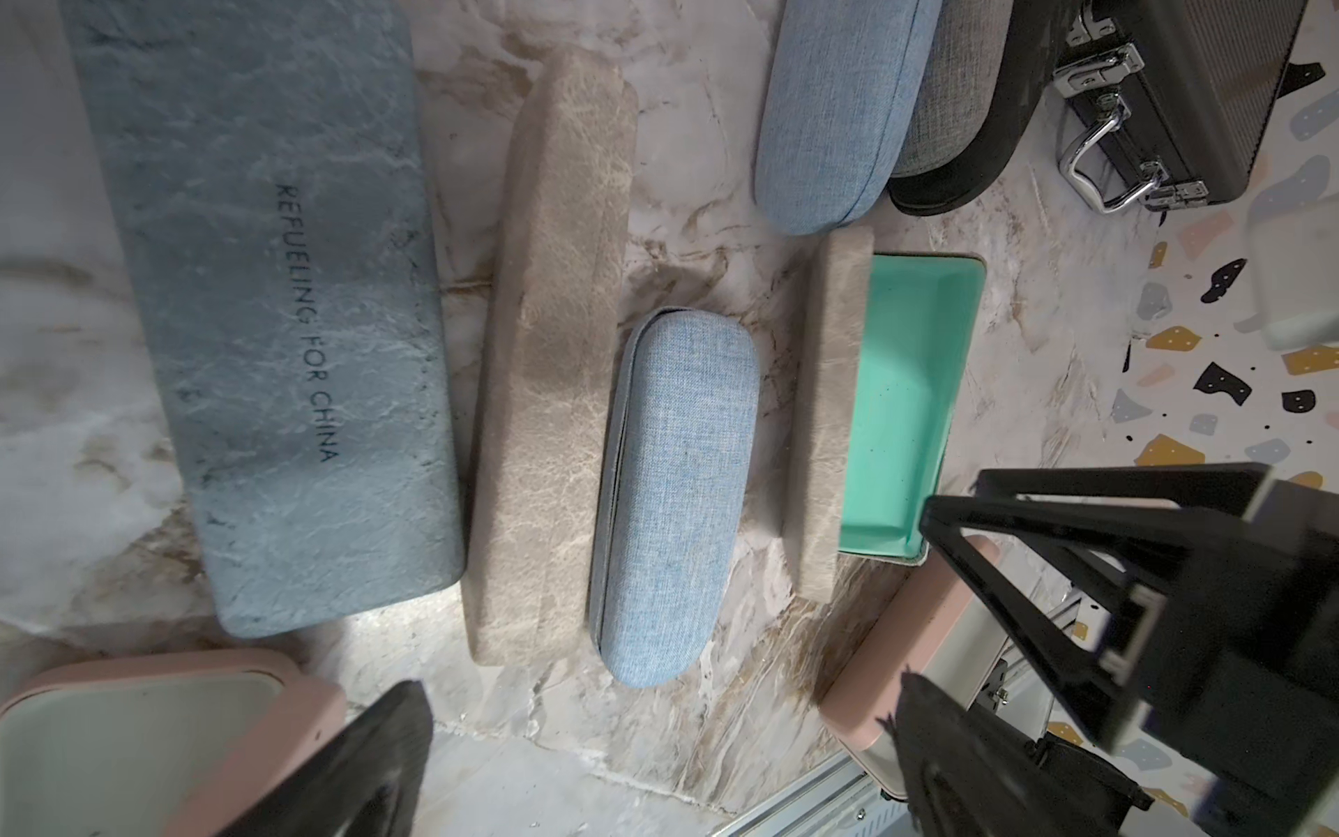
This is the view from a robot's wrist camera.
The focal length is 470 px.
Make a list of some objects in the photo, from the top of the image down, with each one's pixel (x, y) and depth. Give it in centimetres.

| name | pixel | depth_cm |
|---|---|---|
| blue-gray rectangular case | [262, 169] | 11.3 |
| blue fabric glasses case | [681, 434] | 18.8 |

